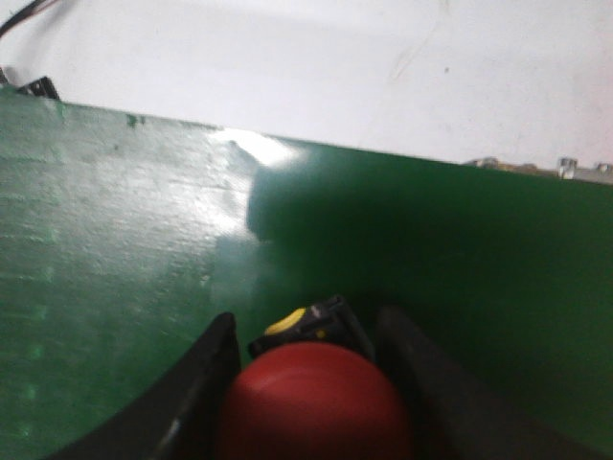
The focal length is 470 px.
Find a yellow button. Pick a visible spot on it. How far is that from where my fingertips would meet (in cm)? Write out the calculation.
Where the fingertips would meet: pixel (315, 348), depth ≈ 11.7 cm
Yellow button: pixel (292, 318), depth ≈ 13.0 cm
Ahead = object depth - fingertip depth = 13.0 - 11.7 = 1.3 cm
Right of the fingertips ≈ -0.6 cm
Down from the fingertips ≈ -0.4 cm
Total distance = sqrt(ahead^2 + right^2 + down^2) = sqrt(1.3^2 + (-0.6)^2 + (-0.4)^2) = 1.5 cm
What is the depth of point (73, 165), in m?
0.177
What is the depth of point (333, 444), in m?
0.085
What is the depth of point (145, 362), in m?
0.178
